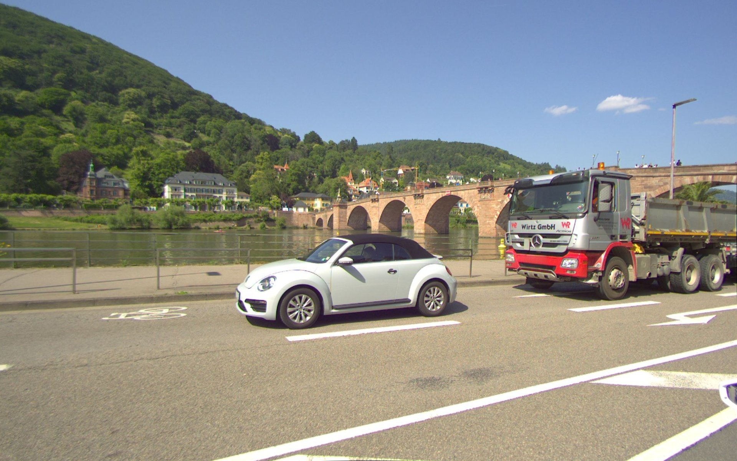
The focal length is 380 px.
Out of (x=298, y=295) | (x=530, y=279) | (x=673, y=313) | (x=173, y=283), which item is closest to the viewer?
(x=298, y=295)

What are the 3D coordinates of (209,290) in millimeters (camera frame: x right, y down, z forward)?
(-3608, 1217, 8435)

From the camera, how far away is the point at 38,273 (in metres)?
9.97

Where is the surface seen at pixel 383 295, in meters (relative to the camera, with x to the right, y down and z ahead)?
(0.21, 1.04, 6.65)

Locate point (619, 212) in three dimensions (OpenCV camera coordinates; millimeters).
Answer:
(6146, -498, 9348)

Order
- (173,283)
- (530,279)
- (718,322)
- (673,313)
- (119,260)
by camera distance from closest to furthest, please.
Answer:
(718,322) → (673,313) → (173,283) → (530,279) → (119,260)

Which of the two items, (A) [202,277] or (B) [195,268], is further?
(B) [195,268]

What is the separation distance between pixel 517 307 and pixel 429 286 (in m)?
2.06

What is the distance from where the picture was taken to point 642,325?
636cm

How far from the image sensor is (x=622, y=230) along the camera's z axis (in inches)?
369

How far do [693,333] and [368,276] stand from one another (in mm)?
5177

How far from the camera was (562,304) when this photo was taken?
818 cm

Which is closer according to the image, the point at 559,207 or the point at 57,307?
the point at 57,307

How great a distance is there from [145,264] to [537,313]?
11.7m

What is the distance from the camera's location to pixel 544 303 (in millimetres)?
8414

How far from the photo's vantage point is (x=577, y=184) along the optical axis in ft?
35.1

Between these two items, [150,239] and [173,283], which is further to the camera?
[150,239]

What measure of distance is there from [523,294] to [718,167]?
202 feet

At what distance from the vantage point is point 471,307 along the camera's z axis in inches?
304

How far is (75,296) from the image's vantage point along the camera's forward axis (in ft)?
24.1

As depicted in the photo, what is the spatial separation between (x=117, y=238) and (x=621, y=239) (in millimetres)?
14528

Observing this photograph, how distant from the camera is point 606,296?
9.32m

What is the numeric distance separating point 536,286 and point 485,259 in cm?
662
